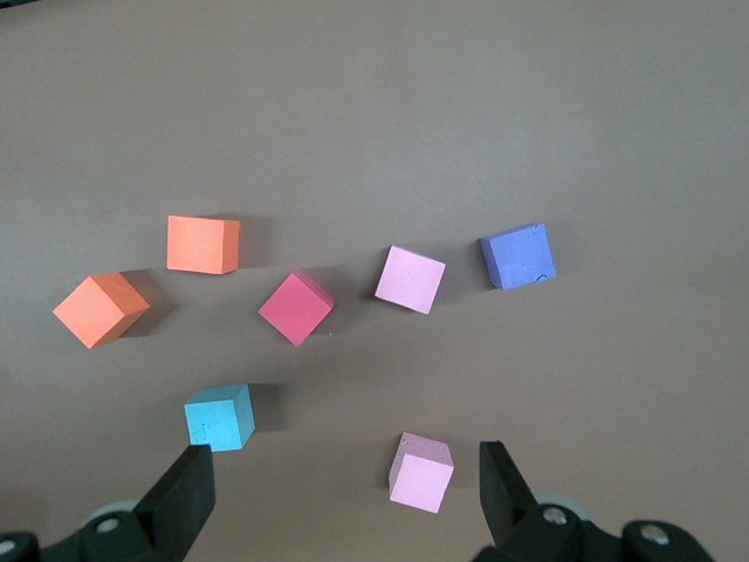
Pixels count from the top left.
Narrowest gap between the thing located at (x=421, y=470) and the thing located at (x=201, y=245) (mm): 283 mm
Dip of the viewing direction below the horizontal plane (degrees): 83°
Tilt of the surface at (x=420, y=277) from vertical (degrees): 89°
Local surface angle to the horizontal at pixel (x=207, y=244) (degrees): 1°
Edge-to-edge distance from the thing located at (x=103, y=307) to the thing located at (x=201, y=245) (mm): 69 mm
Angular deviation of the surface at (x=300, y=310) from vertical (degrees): 89°
